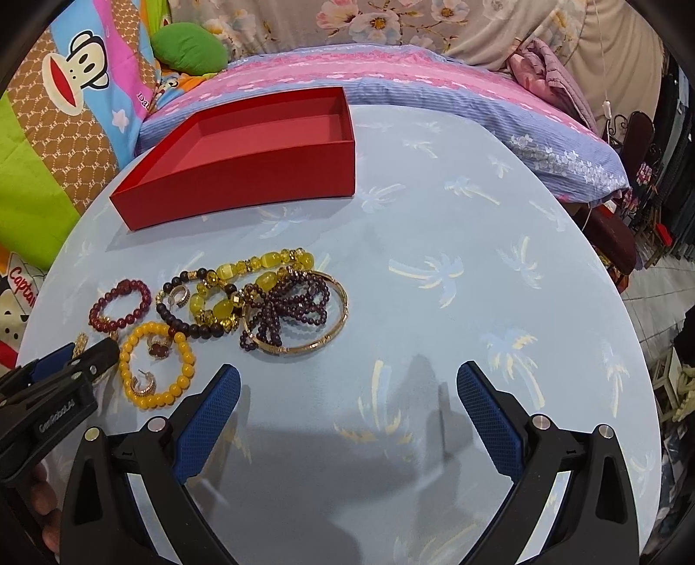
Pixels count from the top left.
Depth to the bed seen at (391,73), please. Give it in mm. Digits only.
468
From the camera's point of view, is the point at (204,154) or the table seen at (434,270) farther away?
point at (204,154)
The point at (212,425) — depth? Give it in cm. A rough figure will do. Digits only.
8
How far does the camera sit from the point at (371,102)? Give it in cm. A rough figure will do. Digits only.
41
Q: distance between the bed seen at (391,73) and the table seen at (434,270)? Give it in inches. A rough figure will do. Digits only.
23
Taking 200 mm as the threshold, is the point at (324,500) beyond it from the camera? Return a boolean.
False
